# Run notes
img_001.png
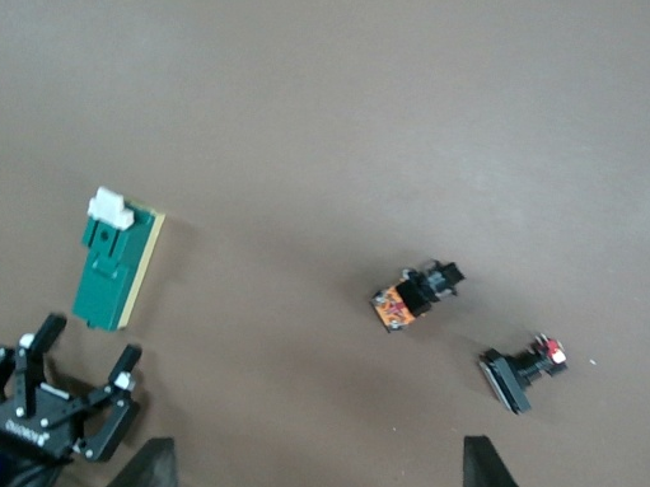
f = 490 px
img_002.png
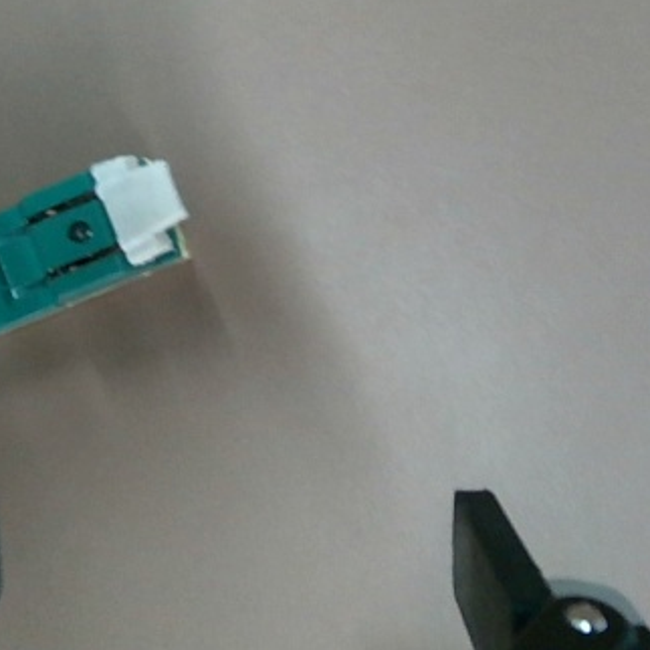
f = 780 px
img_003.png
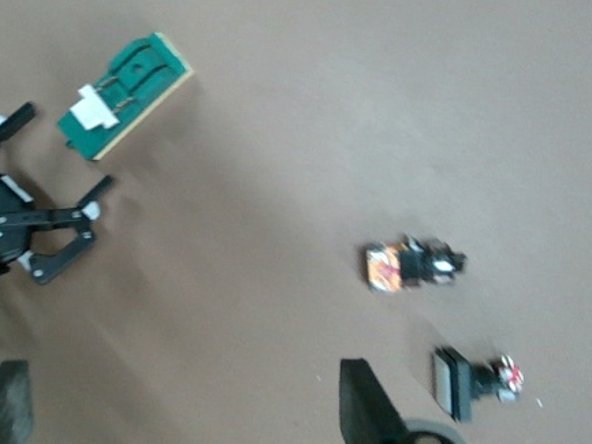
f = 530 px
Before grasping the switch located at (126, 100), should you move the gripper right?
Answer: no
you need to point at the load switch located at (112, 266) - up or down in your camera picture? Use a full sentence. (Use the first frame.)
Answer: Aiming the end effector at the load switch located at (112, 266) requires, in the camera image, a move up.
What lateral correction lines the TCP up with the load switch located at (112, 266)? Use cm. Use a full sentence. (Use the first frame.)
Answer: The lateral move that lines the hand up with the load switch located at (112, 266) is 20 cm to the left.
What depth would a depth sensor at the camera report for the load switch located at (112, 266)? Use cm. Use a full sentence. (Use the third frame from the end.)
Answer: From where the picture was taken, the load switch located at (112, 266) is about 45 cm away.
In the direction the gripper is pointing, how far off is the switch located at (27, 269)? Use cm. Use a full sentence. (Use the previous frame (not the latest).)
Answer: The switch located at (27, 269) lies ahead of the gripper tips, along the gripper axis, by 15 cm.
